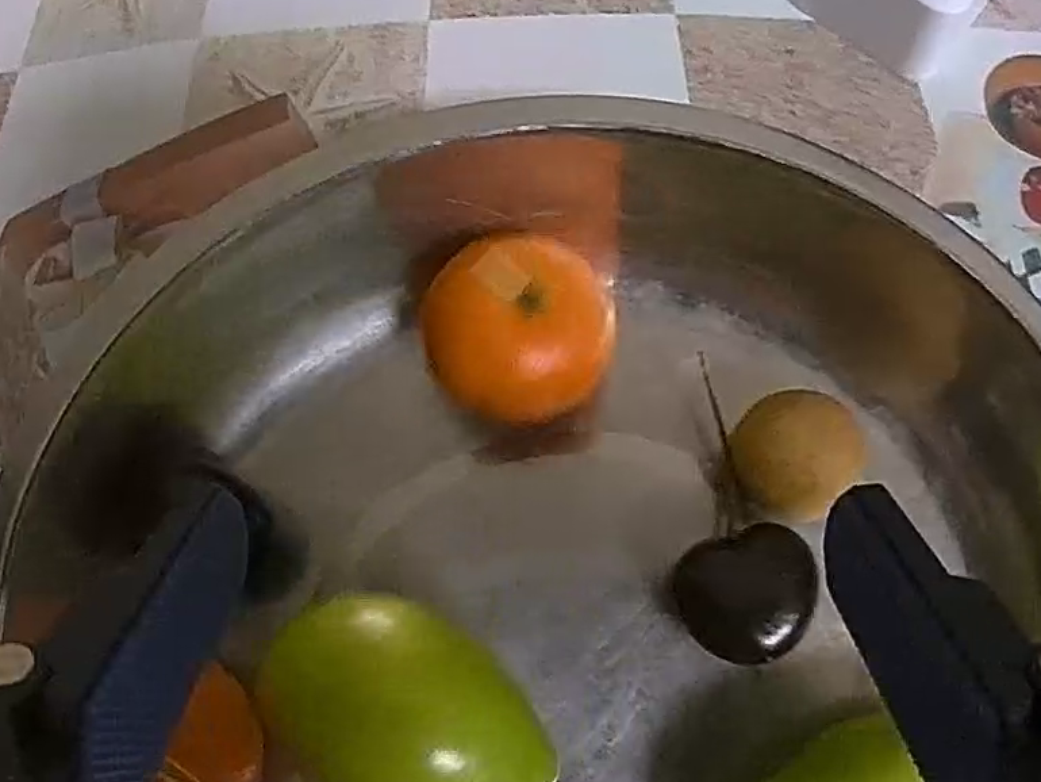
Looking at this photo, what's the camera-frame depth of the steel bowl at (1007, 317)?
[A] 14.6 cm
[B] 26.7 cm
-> A
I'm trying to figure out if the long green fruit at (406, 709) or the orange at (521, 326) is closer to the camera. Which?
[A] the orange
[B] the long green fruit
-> B
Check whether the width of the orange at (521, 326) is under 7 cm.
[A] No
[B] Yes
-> B
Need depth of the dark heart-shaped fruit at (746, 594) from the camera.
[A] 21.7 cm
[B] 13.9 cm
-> B
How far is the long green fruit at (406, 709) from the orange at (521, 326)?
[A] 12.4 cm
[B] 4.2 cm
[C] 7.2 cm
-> C
